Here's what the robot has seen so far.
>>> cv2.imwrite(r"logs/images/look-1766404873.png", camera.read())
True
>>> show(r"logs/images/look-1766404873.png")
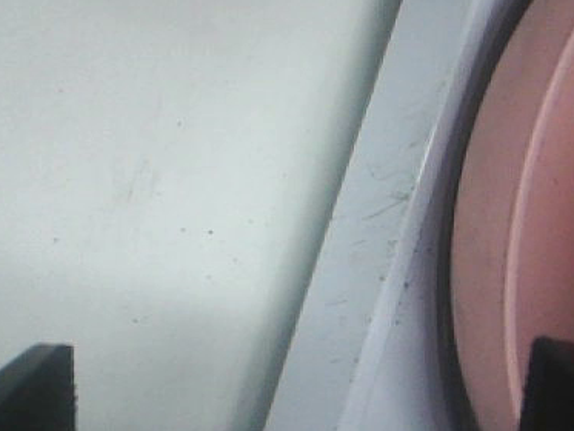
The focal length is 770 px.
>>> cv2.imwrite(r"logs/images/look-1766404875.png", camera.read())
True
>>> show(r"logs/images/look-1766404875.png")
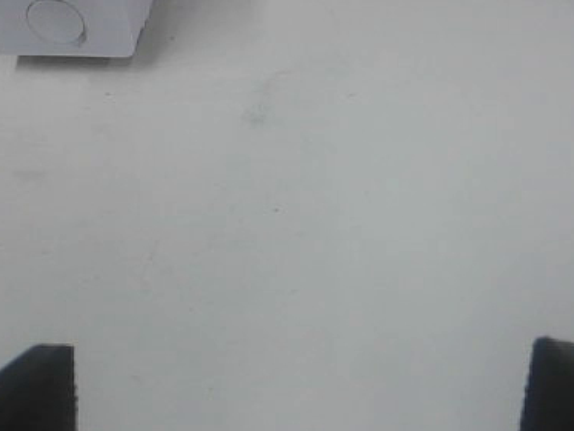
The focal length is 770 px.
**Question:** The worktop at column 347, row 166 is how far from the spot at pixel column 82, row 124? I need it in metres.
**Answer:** 0.176

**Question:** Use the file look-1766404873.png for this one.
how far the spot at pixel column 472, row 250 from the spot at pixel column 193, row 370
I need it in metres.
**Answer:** 0.095

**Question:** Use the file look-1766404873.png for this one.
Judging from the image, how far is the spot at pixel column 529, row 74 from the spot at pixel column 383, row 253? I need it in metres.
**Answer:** 0.057

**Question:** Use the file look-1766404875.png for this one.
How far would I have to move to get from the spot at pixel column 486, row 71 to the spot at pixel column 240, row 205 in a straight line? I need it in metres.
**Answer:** 0.207

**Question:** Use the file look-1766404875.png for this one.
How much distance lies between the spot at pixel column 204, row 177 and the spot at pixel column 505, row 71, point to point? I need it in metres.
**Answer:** 0.227

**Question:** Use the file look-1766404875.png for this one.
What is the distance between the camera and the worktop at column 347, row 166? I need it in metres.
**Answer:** 0.479

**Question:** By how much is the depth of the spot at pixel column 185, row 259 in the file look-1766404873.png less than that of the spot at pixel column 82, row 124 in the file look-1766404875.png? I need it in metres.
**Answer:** 0.285

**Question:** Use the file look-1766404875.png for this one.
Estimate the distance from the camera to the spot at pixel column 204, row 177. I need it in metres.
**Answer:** 0.474

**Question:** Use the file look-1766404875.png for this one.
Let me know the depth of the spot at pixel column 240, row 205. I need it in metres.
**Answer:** 0.460

